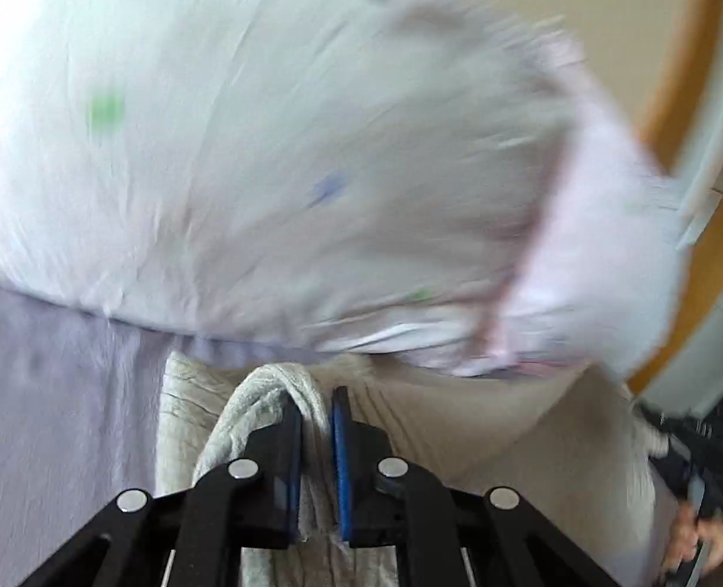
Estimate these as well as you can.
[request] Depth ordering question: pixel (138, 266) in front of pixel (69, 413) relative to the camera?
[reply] No
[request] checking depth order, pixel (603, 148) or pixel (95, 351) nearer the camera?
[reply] Pixel (95, 351)
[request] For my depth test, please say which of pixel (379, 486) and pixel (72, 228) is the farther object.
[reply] Pixel (72, 228)
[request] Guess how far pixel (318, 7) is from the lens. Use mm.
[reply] Approx. 163 mm
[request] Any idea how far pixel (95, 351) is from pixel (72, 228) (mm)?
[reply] Approx. 80 mm
